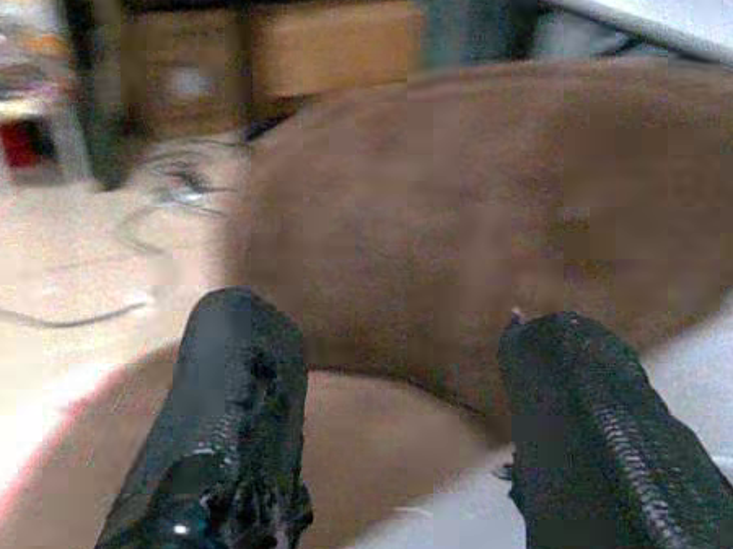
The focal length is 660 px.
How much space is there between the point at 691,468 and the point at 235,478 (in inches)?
1.69

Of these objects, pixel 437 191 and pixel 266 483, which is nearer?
pixel 266 483

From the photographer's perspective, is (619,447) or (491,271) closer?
(619,447)

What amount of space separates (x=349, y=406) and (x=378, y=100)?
31.9cm

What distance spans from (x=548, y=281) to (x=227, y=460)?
1.811 feet

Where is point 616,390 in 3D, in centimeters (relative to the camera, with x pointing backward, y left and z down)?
(-7.3, -2.7, 1.3)

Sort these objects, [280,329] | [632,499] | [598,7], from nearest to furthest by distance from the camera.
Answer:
1. [632,499]
2. [280,329]
3. [598,7]

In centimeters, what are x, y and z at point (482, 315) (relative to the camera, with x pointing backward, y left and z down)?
(-64.5, -11.2, 4.0)

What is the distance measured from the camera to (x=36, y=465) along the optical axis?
63.2 centimetres

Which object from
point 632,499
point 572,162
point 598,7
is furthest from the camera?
point 598,7

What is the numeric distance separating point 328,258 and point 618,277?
284 millimetres

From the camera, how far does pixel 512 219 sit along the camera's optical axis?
2.025ft

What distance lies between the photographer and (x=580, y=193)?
576 mm

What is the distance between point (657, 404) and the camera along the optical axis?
0.07 meters

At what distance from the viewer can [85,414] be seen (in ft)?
2.26

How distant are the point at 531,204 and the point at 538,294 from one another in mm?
82

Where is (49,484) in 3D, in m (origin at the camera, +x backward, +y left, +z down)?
(-0.599, 0.290, 0.192)

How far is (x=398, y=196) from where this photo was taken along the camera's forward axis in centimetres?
65.9

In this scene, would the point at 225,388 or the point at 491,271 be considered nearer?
the point at 225,388

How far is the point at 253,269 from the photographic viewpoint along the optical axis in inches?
27.62

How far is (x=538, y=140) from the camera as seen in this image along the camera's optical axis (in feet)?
2.01

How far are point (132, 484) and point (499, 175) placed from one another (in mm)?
593

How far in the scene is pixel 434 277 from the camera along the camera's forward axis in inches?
26.16
